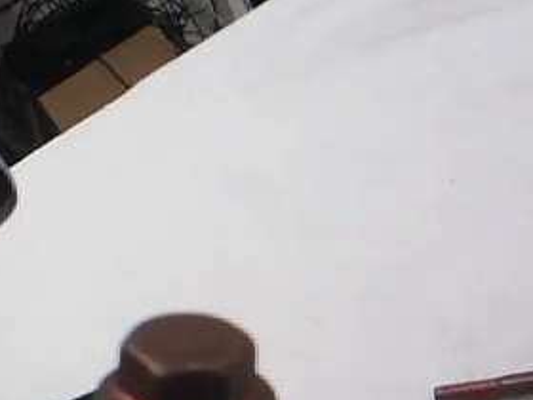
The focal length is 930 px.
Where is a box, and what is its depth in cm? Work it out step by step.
Pixel: (147, 50)
Edges: (50, 116), (165, 38)
Apparent span = √((165 - 50)² + (116 - 38)²) = 139 px
True span ≈ 28.9 cm
Distance = focal length · true span / apparent span = 930 · 28.9 / 139 = 193.4 cm
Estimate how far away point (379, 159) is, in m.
0.539
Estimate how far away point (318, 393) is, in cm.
44.0
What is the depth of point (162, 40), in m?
1.928
